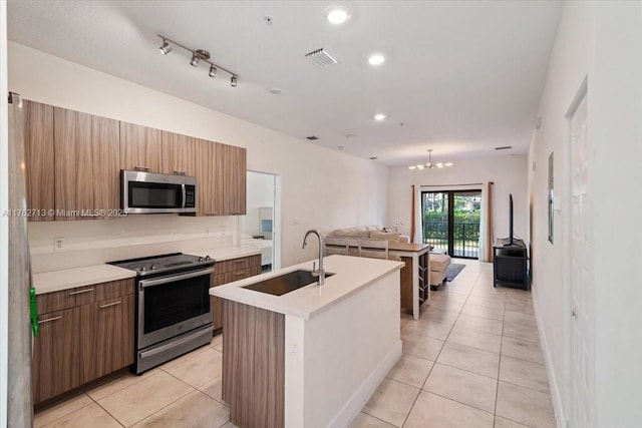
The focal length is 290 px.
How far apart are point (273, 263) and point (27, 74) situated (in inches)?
145

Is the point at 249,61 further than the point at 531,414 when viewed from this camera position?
Yes

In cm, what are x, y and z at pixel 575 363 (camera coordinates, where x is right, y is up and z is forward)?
(146, -86, 168)

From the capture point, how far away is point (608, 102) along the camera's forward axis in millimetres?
1077

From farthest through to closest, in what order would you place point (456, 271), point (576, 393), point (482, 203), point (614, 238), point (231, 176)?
point (482, 203) → point (456, 271) → point (231, 176) → point (576, 393) → point (614, 238)

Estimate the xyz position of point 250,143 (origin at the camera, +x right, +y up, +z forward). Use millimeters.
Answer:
(-1092, 1084, 4504)

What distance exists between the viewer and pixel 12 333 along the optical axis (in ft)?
2.82

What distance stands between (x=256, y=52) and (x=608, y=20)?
88.6 inches

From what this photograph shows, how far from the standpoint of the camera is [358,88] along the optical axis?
3.24 meters

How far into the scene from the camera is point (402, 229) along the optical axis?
930 cm

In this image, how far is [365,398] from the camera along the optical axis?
2256mm

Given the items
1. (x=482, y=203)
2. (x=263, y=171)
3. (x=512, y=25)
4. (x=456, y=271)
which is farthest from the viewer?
(x=482, y=203)

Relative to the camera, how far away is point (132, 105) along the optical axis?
3096 millimetres

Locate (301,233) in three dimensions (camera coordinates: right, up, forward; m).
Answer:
(-0.37, -0.36, 5.56)

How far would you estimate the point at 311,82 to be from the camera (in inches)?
122

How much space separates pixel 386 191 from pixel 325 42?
7.37 metres

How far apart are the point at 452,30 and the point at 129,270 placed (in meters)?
3.33

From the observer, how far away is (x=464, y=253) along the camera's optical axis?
852cm

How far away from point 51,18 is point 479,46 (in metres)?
3.23

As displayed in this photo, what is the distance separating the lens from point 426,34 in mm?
2229

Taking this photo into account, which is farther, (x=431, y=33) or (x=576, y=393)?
(x=431, y=33)

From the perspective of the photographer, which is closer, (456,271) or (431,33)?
(431,33)

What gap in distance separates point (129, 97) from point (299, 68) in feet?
6.02
